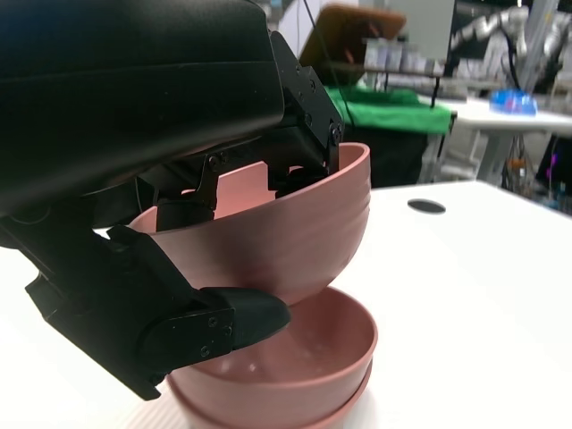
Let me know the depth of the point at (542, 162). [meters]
Roughly 2.353 meters.

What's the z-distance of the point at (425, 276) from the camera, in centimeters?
Around 38.7 centimeters.

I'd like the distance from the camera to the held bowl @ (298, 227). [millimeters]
128 millimeters from the camera.

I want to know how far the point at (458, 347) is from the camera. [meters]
About 0.292 meters from the camera.

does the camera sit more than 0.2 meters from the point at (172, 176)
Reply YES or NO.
NO

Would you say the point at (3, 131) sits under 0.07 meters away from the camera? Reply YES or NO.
YES

